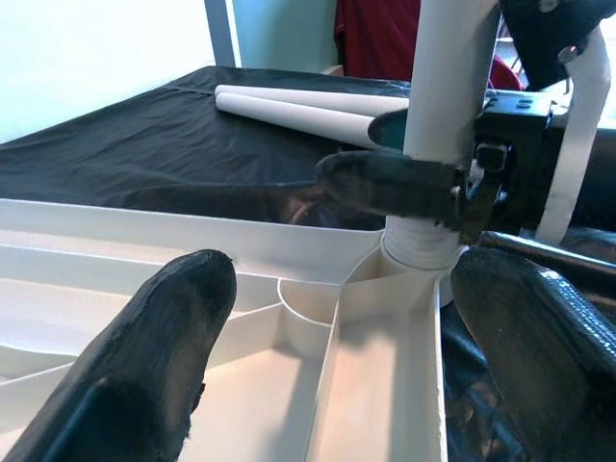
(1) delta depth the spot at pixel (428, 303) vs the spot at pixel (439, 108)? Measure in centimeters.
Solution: 5.4 centimetres.
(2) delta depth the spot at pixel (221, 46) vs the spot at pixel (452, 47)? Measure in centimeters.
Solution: 71.3 centimetres.
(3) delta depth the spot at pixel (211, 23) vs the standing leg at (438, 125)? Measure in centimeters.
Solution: 68.4 centimetres.
